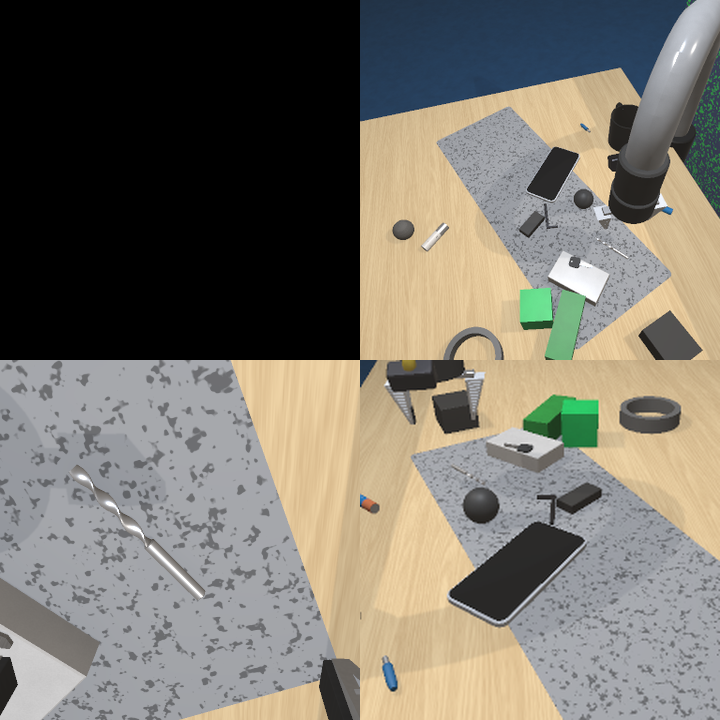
(1) In this image, is point (207, 714) over 30 cm away from the camera? Write 1 for yes and 0 for no.
Solution: 0
(2) Which is further into the scene, point (203, 443) or point (315, 686)?
Solution: Point (315, 686).
(3) Estimate depth: point (353, 564). Give it in cm.
Solution: ~17.2 cm.
(4) Determine the distance from point (304, 393) to point (315, 686). Give it in cm.
Solution: ~14.4 cm.
(5) Compute the depth of point (304, 393) in camera coordinates. Give it in cm.
Solution: ~14.3 cm.
